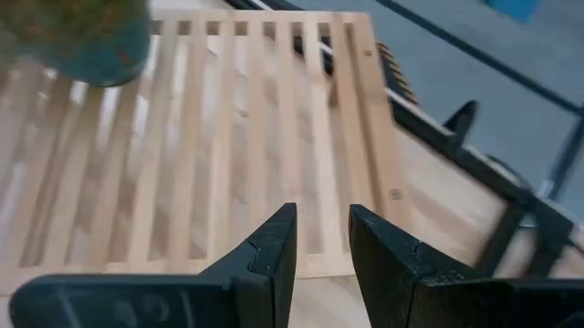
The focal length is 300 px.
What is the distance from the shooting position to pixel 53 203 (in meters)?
0.218

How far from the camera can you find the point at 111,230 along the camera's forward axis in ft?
0.692

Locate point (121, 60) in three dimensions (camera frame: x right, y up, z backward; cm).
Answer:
(-13.9, 8.3, -23.0)

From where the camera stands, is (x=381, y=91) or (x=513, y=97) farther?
(x=513, y=97)

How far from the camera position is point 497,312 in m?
0.037

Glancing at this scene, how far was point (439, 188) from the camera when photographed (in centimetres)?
43.2

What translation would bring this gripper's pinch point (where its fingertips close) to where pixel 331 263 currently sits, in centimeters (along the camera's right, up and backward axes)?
(1.2, -4.7, -8.6)

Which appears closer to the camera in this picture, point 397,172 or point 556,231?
point 397,172

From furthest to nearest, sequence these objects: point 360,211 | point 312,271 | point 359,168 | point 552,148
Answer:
1. point 552,148
2. point 359,168
3. point 312,271
4. point 360,211

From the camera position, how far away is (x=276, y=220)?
0.089 m

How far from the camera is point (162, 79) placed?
0.255 m

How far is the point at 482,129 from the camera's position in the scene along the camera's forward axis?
1.371 m

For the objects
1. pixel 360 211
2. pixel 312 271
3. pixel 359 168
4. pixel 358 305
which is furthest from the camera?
pixel 358 305

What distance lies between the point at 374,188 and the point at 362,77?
11.3cm

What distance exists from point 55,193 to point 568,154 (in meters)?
1.799

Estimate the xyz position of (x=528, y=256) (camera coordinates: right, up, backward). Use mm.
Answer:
(308, -121, -389)

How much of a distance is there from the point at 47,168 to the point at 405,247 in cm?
26.8

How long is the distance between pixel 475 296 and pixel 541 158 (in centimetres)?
168.1

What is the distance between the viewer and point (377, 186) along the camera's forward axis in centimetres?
22.9

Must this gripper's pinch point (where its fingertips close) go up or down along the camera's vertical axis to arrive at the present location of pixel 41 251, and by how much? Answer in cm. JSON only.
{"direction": "down", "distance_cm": 4.1}

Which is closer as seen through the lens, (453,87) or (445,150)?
(445,150)

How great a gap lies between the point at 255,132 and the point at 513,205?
15.67 inches

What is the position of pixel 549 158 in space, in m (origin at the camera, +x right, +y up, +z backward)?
(1.145, 0.031, -1.325)

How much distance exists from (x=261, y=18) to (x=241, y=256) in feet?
0.926

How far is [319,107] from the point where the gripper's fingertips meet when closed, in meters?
0.159

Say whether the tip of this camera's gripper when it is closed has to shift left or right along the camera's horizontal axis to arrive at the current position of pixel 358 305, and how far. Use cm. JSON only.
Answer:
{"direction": "right", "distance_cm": 6.2}

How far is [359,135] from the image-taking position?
0.253 meters
